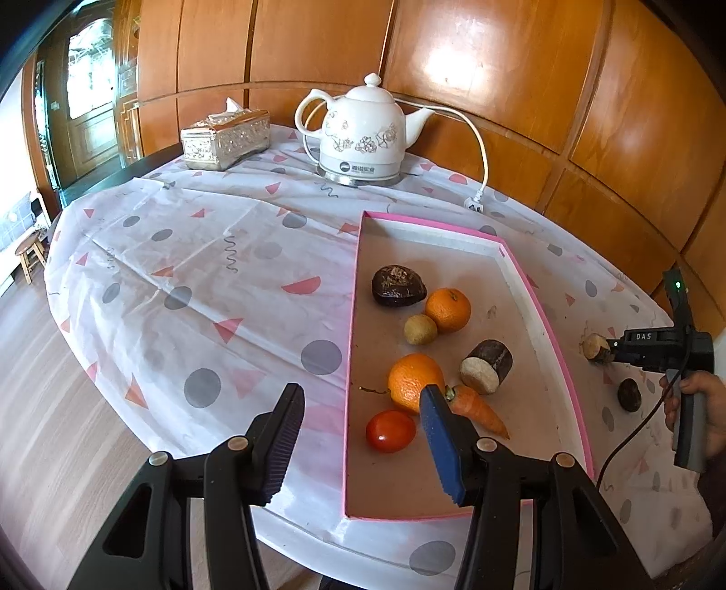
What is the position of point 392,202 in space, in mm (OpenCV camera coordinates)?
(45, -163, 371)

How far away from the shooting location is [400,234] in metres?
0.320

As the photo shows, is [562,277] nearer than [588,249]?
Yes

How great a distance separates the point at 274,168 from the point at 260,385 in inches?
16.53

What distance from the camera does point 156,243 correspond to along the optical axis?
0.894 feet

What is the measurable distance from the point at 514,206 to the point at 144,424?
623 mm

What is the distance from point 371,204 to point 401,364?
0.256 m

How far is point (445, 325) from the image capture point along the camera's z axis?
8.63 inches

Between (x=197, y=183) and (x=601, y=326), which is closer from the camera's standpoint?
(x=601, y=326)

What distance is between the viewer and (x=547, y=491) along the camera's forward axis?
2.18 inches

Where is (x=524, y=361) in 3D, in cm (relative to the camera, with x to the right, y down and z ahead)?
(15.4, 4.2, 22.9)

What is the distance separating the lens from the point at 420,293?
9.35 inches

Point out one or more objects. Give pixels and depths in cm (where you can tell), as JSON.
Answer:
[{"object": "stool", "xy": [29, 254]}, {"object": "silver tissue box", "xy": [223, 139], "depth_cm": 39.4}, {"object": "white kettle", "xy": [364, 130], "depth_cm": 35.5}, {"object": "dark passion fruit", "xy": [398, 287], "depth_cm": 23.4}, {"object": "small tan fruit", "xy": [420, 329], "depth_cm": 21.0}, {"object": "pink-rimmed box", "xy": [522, 277], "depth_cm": 27.4}]

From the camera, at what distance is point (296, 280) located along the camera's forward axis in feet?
0.849

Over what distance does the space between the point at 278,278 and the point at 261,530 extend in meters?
0.216

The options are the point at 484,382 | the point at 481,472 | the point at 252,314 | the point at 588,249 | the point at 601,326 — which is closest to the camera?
the point at 481,472

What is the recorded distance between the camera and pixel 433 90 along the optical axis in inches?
15.08

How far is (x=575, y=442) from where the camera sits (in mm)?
157
